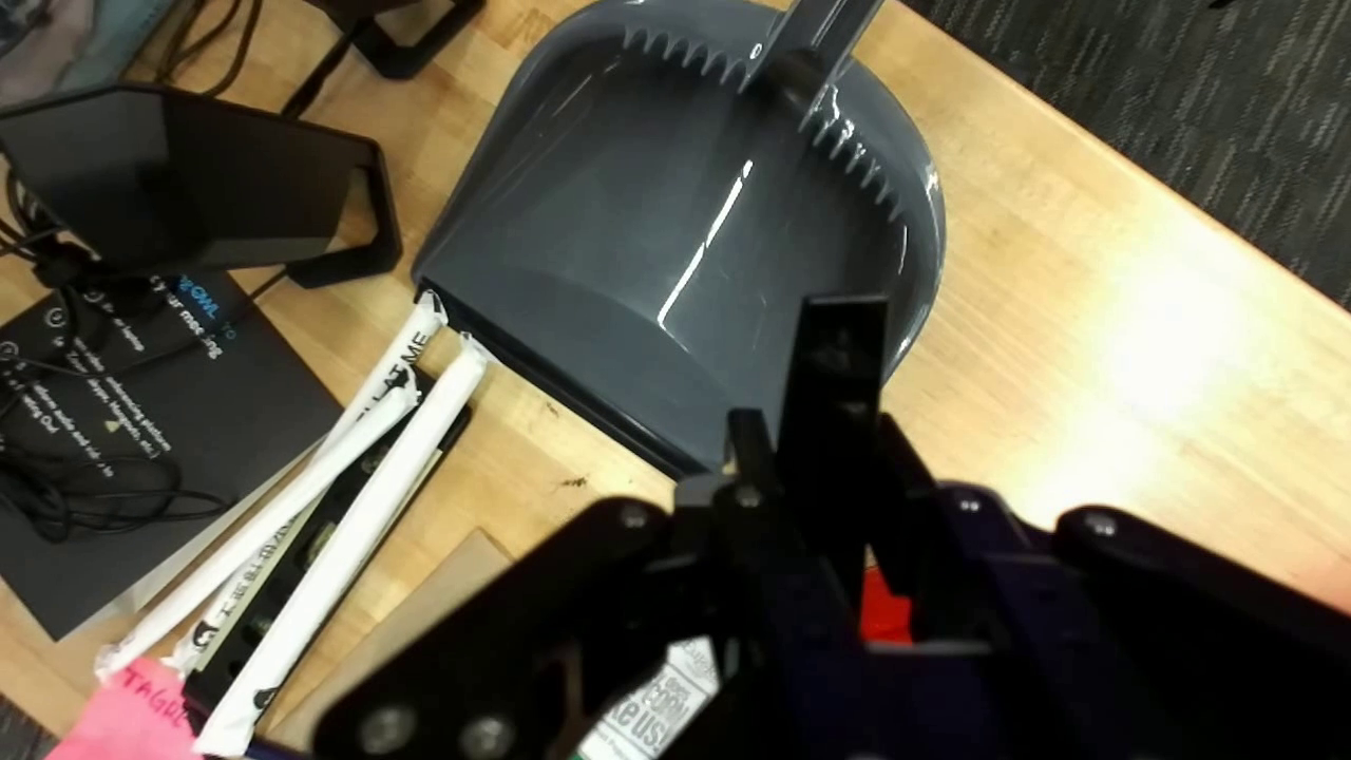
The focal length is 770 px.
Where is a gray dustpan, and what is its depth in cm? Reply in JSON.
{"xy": [697, 186], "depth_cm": 38.6}
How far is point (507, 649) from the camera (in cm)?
9.0
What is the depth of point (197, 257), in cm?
27.8
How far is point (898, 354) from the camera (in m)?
0.332
